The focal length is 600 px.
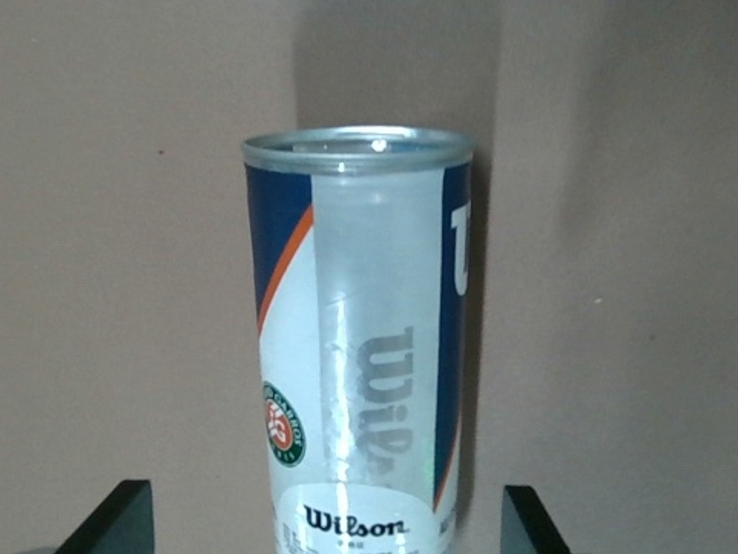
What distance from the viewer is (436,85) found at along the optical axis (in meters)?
0.216

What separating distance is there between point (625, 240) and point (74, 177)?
0.229m

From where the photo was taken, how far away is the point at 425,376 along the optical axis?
0.187 m

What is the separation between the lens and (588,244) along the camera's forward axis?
0.733 ft

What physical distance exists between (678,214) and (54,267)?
0.880 ft

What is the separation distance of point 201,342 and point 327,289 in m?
0.124

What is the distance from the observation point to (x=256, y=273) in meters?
0.191

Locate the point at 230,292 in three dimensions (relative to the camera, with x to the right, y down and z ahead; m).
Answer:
(-0.061, 0.007, 0.263)

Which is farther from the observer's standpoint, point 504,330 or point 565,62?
point 504,330

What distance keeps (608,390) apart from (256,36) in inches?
7.71

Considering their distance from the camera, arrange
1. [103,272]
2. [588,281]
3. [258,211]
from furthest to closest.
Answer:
[103,272], [588,281], [258,211]

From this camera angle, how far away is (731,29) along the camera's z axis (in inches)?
7.54

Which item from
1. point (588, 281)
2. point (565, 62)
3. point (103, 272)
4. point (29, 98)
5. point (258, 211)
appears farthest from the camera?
point (103, 272)

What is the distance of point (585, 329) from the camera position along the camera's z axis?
0.235 m

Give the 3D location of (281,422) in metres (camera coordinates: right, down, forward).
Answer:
(-0.030, 0.049, 0.200)

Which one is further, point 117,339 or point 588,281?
point 117,339

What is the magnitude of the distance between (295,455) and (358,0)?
0.159 metres

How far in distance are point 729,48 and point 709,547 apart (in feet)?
0.673

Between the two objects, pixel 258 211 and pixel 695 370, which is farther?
pixel 695 370

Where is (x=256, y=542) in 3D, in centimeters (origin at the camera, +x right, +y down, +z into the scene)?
(-6.0, 14.2, 31.2)

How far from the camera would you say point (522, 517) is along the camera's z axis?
5.12 inches

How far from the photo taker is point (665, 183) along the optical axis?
21.1cm

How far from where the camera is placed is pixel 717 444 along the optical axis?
0.239m
